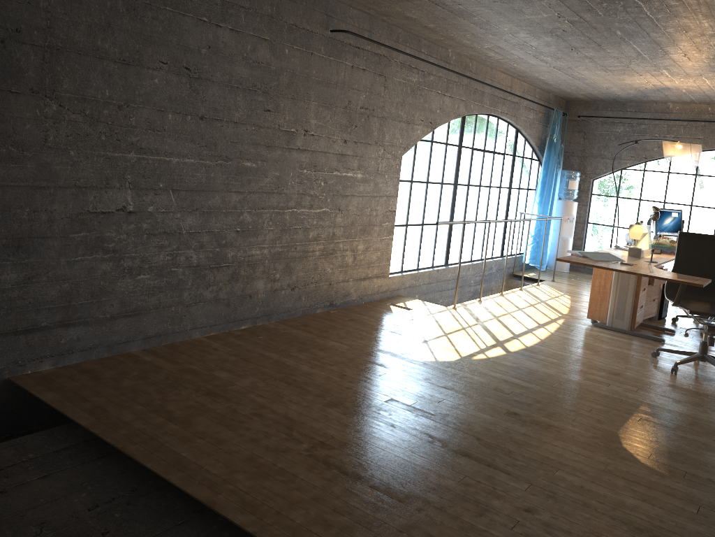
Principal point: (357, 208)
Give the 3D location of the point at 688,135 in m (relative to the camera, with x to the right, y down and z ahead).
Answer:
(4.46, -0.98, 8.29)

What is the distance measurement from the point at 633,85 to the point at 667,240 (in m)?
2.34

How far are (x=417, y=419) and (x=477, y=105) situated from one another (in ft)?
14.9

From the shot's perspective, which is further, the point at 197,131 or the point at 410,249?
the point at 410,249

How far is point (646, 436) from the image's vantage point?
3.28m

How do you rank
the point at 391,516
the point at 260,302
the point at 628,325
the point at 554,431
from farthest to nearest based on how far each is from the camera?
1. the point at 628,325
2. the point at 260,302
3. the point at 554,431
4. the point at 391,516

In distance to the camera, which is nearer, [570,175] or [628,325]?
[628,325]

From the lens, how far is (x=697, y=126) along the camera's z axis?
324 inches

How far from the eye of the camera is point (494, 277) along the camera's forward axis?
26.1ft

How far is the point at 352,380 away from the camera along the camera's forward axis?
365 centimetres

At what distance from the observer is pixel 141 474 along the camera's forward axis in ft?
8.33

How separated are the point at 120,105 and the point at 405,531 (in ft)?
8.64

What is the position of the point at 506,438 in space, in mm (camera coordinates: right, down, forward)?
(745, 1145, 3080)

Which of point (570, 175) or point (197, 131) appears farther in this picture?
point (570, 175)

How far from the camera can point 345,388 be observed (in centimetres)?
352

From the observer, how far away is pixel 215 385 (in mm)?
3356

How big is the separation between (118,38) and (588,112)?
7.38 meters

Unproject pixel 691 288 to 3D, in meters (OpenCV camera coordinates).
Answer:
(2.63, 0.63, 4.86)

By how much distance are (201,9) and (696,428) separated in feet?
12.5

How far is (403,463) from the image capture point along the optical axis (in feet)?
8.86

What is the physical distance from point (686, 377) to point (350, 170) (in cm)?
298

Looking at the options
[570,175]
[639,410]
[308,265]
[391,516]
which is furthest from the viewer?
[570,175]

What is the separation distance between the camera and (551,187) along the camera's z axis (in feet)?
28.1
